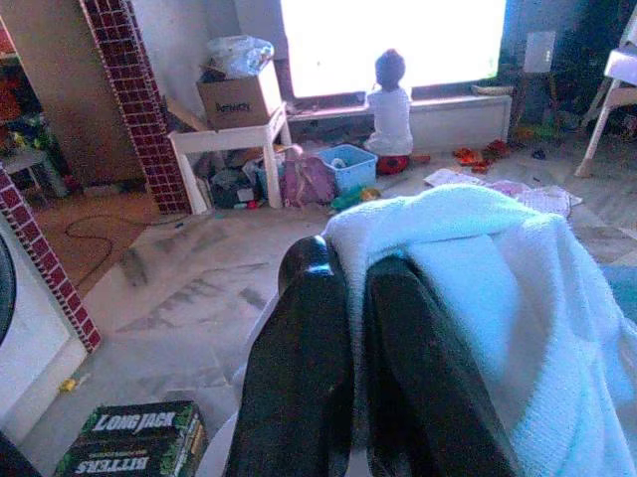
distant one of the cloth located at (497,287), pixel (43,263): pixel (43,263)
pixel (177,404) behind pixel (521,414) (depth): 80 cm
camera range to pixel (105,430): 83 cm
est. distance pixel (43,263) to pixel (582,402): 127 cm
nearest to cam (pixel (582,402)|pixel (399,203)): pixel (582,402)
